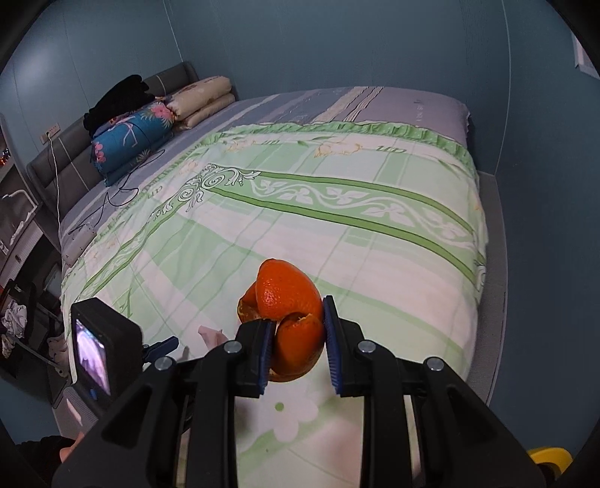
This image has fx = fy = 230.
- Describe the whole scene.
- A black gripper holds some orange peel above a bed in a room with blue-grey walls. The bed has a pale green and white patterned cover, with folded bedding and a blue floral pillow near the headboard. A small device with a lit screen is at the left, and shelves stand beside the bed.
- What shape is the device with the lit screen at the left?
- Boxy, with a rectangular screen
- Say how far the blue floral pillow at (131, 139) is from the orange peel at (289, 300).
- 1563 mm
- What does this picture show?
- A gripper is holding orange peel over a bed with a green and white cover.
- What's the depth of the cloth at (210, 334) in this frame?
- 228 mm
